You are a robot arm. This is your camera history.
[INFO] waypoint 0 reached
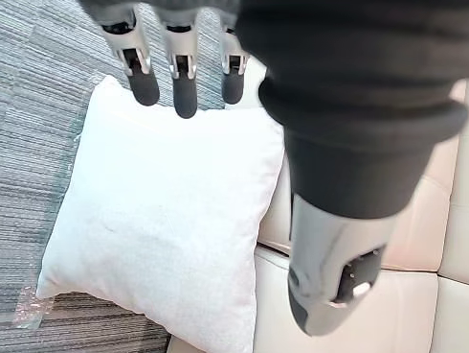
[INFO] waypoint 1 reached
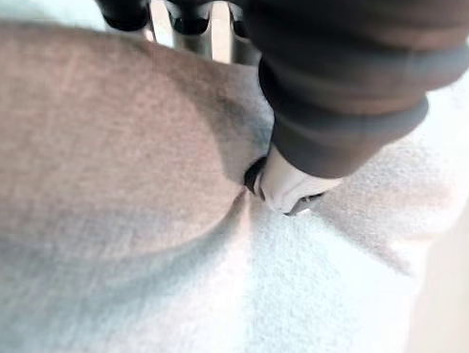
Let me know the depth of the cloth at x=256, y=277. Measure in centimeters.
11.6 cm
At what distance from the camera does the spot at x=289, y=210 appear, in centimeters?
9.9 cm
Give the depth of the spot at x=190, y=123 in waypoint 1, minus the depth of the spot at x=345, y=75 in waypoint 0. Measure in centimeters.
5.7 cm
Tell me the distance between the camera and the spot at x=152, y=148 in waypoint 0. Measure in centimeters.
42.0 cm
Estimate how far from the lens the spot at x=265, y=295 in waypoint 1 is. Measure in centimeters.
11.5 cm
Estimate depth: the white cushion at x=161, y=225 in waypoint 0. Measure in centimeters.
39.7 cm
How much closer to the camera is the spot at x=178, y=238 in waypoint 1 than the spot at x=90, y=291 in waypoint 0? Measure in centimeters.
36.2 cm
